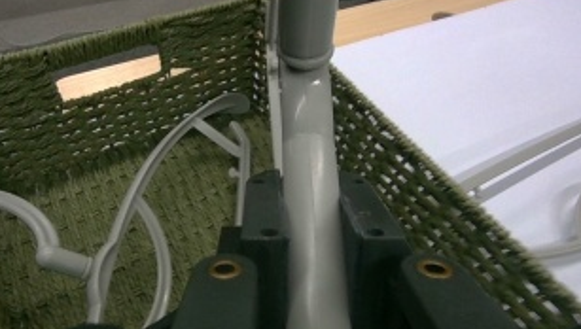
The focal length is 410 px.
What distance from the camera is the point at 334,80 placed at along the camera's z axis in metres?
0.293

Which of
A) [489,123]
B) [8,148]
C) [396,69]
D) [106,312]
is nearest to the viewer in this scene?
[106,312]

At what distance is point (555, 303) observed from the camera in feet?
0.681

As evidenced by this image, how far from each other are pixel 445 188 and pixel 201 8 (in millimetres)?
223

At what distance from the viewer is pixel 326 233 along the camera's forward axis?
0.304ft

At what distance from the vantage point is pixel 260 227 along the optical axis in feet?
0.270

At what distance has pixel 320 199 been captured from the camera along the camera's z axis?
0.321 feet

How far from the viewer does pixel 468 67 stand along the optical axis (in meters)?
0.527

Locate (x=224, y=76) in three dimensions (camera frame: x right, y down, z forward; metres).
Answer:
(-0.061, -0.080, 0.376)

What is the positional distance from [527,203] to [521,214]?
17mm

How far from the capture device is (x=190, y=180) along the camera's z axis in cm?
35.6

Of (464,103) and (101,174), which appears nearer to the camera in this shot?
(101,174)

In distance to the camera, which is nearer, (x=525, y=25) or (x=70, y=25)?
(x=525, y=25)

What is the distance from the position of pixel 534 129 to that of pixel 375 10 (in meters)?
0.283

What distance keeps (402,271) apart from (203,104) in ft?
1.100

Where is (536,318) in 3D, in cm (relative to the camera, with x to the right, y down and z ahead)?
(12.9, 8.1, 21.9)

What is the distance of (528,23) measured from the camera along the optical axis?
0.616m

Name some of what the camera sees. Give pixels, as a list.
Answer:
- plastic hanger [313, 184]
